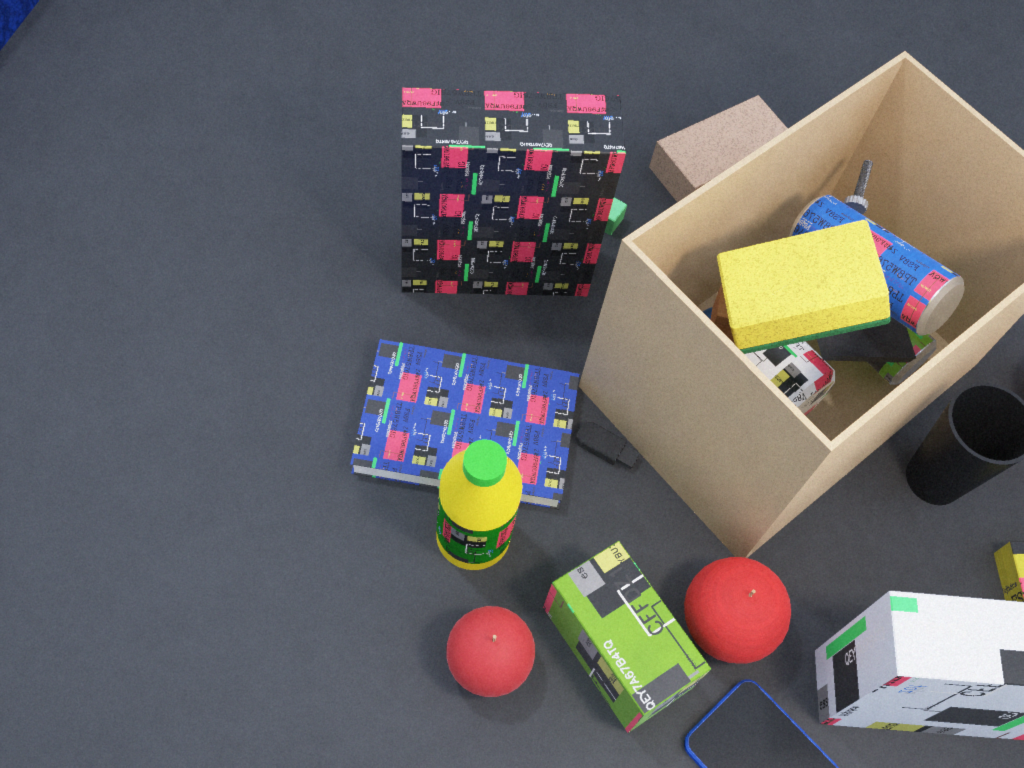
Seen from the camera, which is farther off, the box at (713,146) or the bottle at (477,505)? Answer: the box
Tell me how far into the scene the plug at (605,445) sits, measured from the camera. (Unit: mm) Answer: approximately 949 mm
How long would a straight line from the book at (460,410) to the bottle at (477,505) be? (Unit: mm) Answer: approximately 155 mm
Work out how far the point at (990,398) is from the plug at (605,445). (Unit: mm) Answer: approximately 305 mm
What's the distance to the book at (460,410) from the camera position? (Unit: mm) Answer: approximately 944 mm
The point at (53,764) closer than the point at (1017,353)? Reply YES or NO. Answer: YES
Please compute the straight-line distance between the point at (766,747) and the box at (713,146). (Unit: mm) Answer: approximately 536 mm
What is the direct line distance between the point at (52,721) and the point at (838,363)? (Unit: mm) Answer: approximately 696 mm
